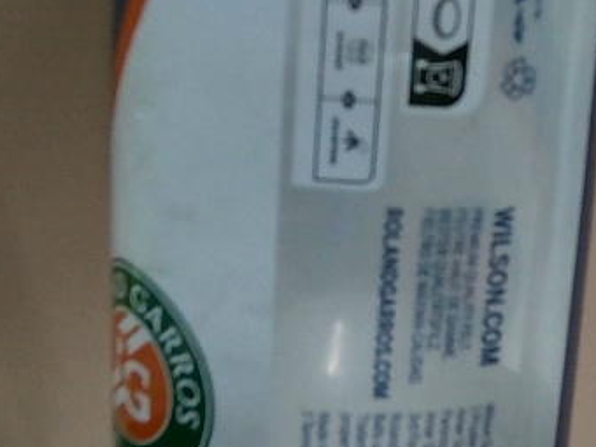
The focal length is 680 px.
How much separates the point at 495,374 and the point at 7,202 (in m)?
0.197

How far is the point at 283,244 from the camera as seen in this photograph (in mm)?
83

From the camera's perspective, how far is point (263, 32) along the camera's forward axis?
7.8 cm

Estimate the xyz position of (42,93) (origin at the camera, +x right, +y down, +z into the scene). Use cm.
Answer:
(-8.4, -4.4, 23.8)

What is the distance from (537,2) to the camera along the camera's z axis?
0.078 metres

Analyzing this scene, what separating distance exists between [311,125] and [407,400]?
37 mm

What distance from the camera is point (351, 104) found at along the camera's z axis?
7.9 centimetres

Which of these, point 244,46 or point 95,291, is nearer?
point 244,46

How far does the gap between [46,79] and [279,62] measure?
7.13 inches

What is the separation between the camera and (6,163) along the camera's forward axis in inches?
9.47

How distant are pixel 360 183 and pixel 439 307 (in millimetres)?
19

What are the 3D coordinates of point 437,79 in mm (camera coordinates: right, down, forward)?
(16, -17, 78)

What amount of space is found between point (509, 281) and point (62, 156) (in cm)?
18.8

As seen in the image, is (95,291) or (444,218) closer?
(444,218)

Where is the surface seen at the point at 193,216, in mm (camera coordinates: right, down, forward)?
(-12, -1, 84)

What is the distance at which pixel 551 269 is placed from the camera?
0.284 feet

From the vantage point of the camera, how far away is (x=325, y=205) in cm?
8.2

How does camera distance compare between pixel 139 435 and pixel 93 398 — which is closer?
pixel 139 435

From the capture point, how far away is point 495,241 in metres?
0.084

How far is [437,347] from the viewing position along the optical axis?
0.086m

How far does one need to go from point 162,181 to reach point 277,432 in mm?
34
